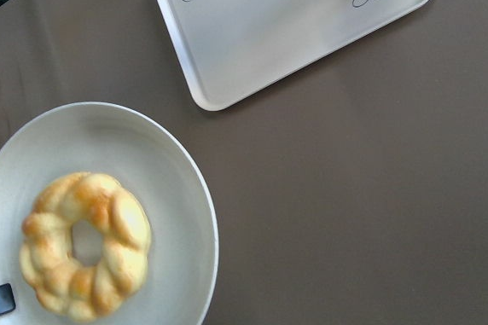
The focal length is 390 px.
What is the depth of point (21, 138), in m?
0.260
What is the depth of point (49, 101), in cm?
59.8
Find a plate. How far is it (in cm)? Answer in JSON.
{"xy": [94, 136], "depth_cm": 25.4}
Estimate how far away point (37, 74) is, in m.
0.613
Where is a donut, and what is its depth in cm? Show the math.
Pixel: (73, 290)
Edges: (35, 295), (133, 197)
Span in pixels = sqrt((133 - 35)^2 + (295 - 197)^2) = 139 px
Physical span: about 9.0 cm
Depth = focal length * physical span / span in pixels = 390 * 9.0 / 139 = 25.3 cm
